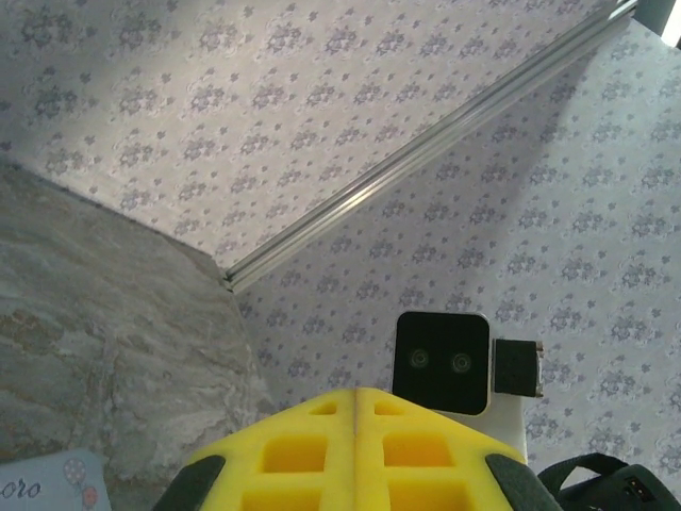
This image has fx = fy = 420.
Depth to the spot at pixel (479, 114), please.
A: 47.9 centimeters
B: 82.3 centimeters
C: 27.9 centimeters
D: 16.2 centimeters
B: 82.3 centimeters
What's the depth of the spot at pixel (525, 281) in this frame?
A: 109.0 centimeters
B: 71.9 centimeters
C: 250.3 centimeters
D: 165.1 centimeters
B: 71.9 centimeters
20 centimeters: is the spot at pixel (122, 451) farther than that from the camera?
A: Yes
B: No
A: Yes
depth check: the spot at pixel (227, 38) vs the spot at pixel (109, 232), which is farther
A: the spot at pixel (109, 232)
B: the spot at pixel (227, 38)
A: the spot at pixel (109, 232)
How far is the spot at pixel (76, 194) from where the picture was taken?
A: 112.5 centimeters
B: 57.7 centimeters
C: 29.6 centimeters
B: 57.7 centimeters
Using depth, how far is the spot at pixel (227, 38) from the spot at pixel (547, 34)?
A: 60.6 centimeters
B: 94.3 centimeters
A: 60.6 centimeters
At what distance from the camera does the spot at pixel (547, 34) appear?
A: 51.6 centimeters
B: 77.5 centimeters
B: 77.5 centimeters
